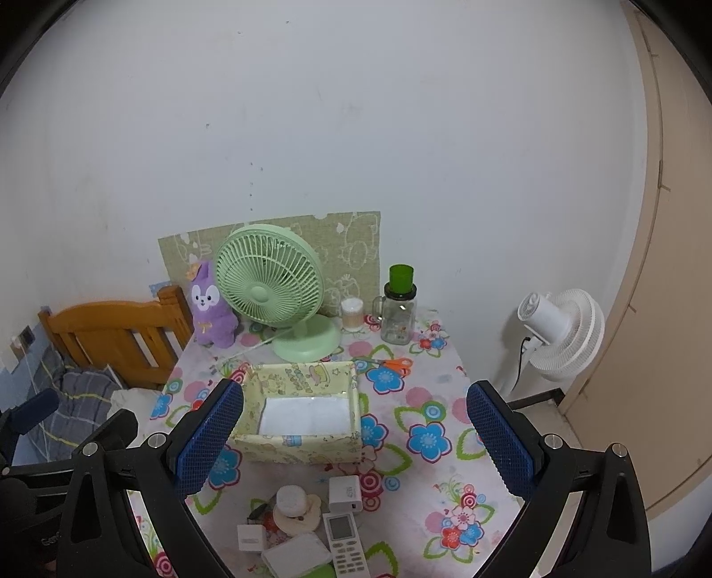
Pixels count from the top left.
[request] The point at (268, 415) is how far from the camera? Report lengths in inches. No need to be exact. Spell it out.
[reply] nineteen inches
[request] The point at (539, 305) is how far from the camera? Report lengths in inches. No need to be exact. Spell it out.
[reply] twenty-four inches
[request] The point at (370, 98) is how far from the camera? Report lengths in inches. No need to be exact. Spell it out.
[reply] eighteen inches
[request] The point at (228, 206) is how far from the camera? Report lengths in inches. No need to be exact. Spell it out.
[reply] twenty-three inches
[request] The point at (293, 399) is how far from the camera? Report lengths in inches. No need to be exact. Spell it out.
[reply] twenty inches
